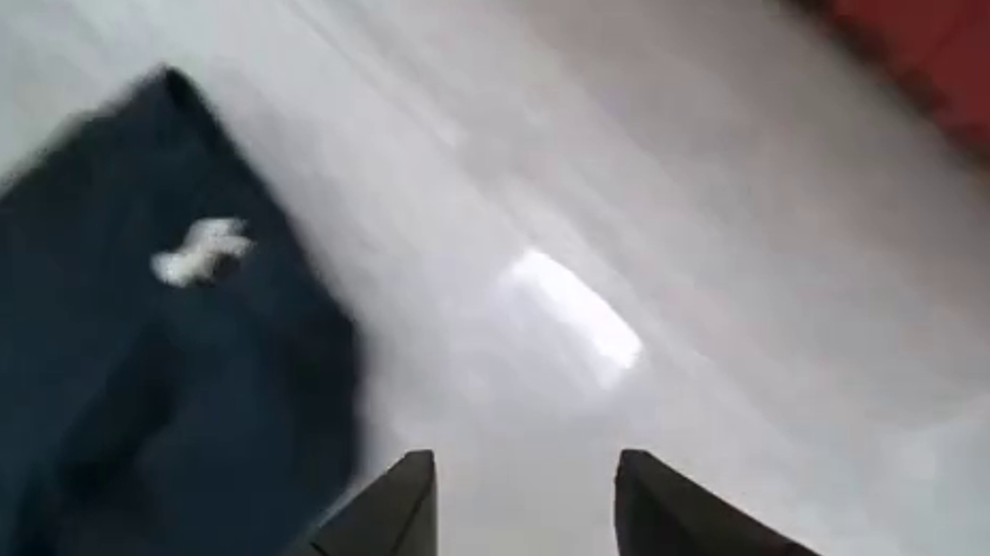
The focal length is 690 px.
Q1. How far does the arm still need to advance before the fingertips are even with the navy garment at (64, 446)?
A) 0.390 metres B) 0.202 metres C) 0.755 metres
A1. B

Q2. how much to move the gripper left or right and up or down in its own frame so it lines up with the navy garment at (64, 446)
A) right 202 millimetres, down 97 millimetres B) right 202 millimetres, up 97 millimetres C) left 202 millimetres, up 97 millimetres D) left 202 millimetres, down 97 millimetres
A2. D

